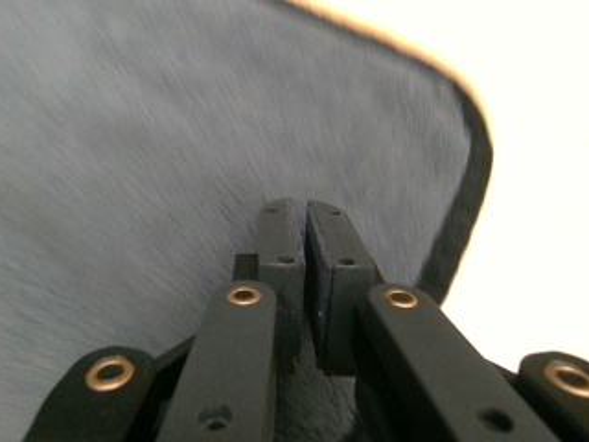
**Can the camera see the cloth right now?**
yes

**distance from camera to the spot at pixel (289, 159)?**
Roughly 0.135 meters.

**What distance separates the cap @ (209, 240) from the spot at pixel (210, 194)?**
I can't spot any cap.

**From the camera, how far is the spot at pixel (39, 304)?**
Roughly 0.096 meters from the viewpoint.

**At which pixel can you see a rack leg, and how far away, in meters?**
I don't see the rack leg anywhere in the frame.

